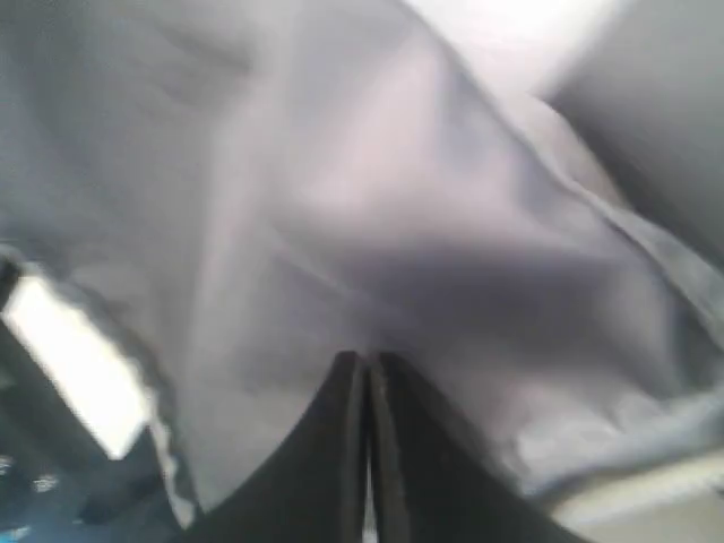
Question: What's the range from the camera to pixel column 419, row 518?
Answer: 2.5 inches

Question: What depth would a depth sensor at the camera report for pixel column 343, row 473?
Answer: 2.9 inches

Question: Find the distance between pixel column 405, row 462 and the camera.
Answer: 3.0 inches

Question: Please report the distance between the lens and pixel column 432, row 463.
Answer: 3.0 inches

Question: Please report the distance between the lens and pixel column 439, row 476.
Answer: 2.9 inches

